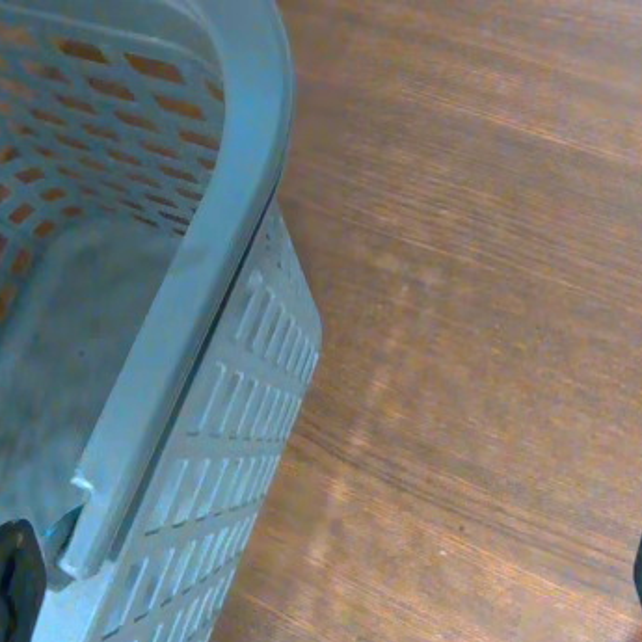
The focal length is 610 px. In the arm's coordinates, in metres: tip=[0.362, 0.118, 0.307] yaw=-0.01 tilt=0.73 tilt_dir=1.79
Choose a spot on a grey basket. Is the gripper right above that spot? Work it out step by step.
Grey basket: at (34, 326)
Where the gripper would land: (434, 504)
Gap right in the picture ≈ -0.284 m
Gap up in the picture ≈ 0.122 m
Picture right, in the arm's axes = (cos(yaw), sin(yaw)) = (cos(-0.01), sin(-0.01)) = (1.000, -0.010)
Picture up, in the arm's axes = (-sin(yaw), cos(yaw)) = (0.010, 1.000)
Move = gap right · picture right + gap up · picture up = -0.284 · (1.000, -0.010) + 0.122 · (0.010, 1.000) = (-0.283, 0.125) m
New position = tip + move = (0.362, 0.118) + (-0.283, 0.125) = (0.079, 0.243) m
Distance to move = √((-0.283)² + 0.125²) = 0.309 m
Lined up (within 0.02 m)? 0.309 ≥ 0.02, so no
